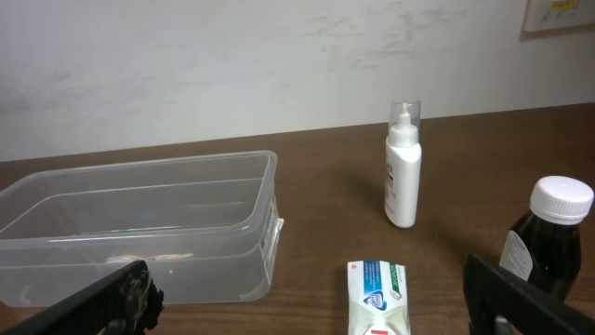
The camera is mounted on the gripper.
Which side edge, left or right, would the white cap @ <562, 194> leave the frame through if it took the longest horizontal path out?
left
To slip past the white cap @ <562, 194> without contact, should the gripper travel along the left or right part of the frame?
left
